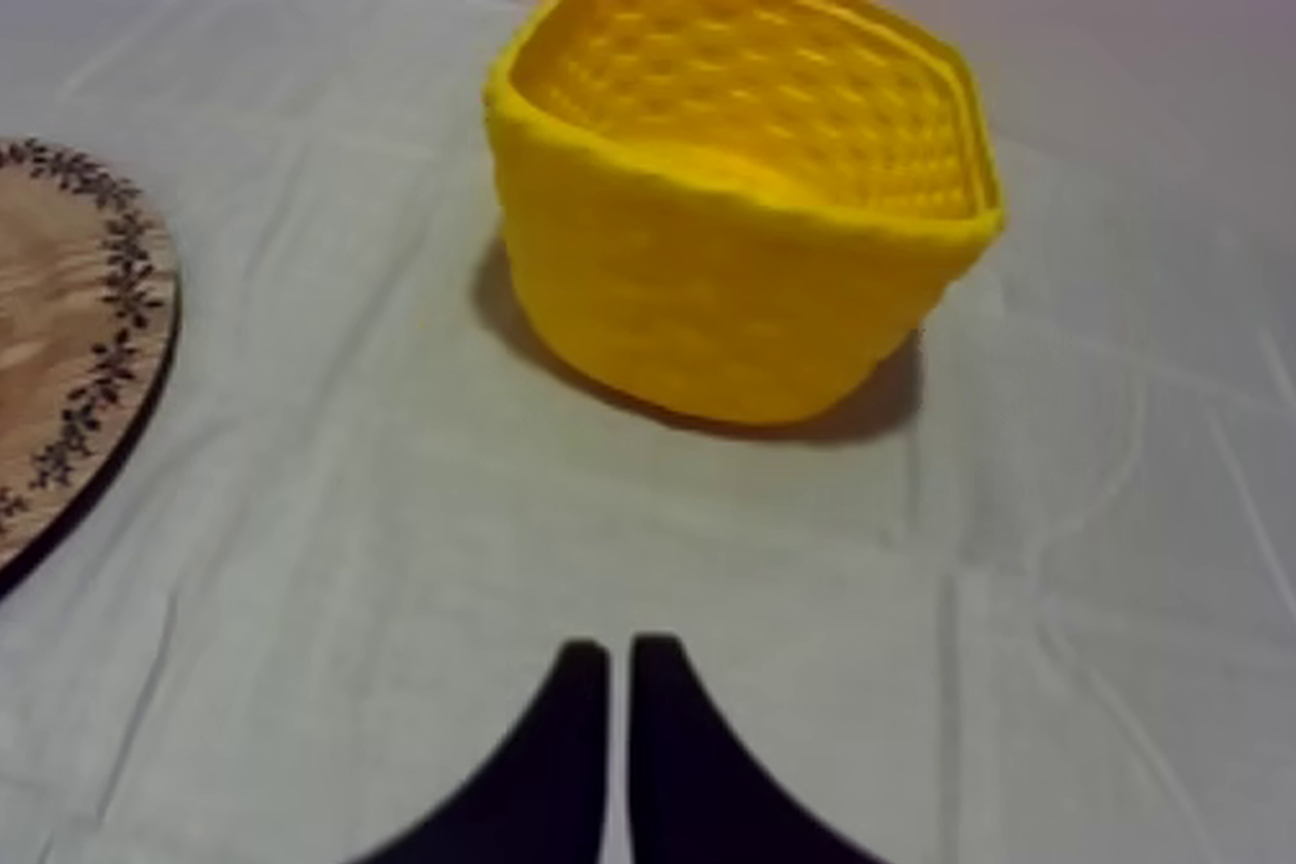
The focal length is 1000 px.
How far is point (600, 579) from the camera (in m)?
0.319
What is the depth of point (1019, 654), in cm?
33.5
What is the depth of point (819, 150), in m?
0.476
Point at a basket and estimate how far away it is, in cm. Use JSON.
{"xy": [752, 196], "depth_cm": 28.1}
